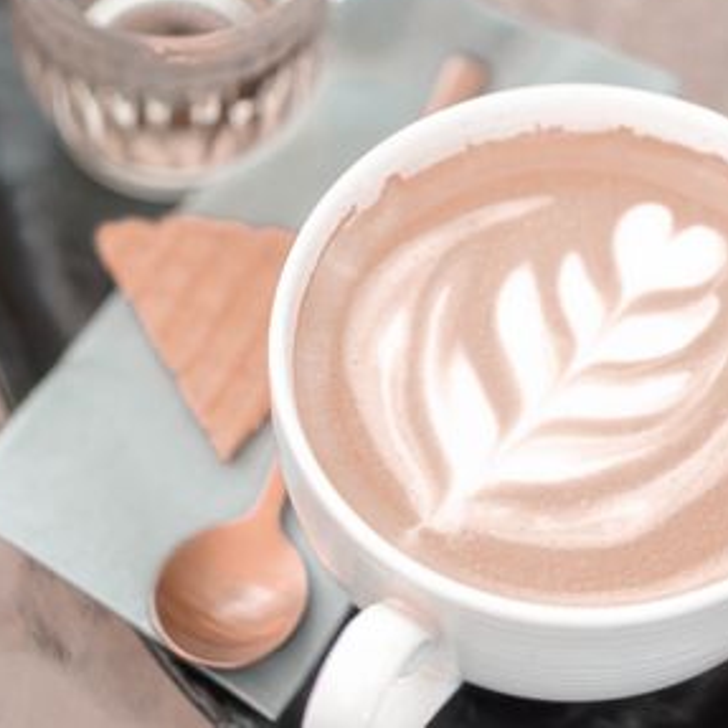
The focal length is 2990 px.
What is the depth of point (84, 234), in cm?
58.2
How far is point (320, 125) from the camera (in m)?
0.592
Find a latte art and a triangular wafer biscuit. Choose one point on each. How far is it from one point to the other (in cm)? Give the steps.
Latte art: pixel (579, 369), depth ≈ 50.4 cm
Triangular wafer biscuit: pixel (204, 310), depth ≈ 56.3 cm
Offset across the image ≈ 6.8 cm
Depth offset = 56.3 − 50.4 = 5.9 cm
Distance = √(offset across the image² + depth offset²) = √(6.8² + 5.9²) = 9.0 cm
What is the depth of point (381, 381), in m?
0.504
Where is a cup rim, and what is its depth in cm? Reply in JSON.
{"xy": [539, 115], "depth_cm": 52.6}
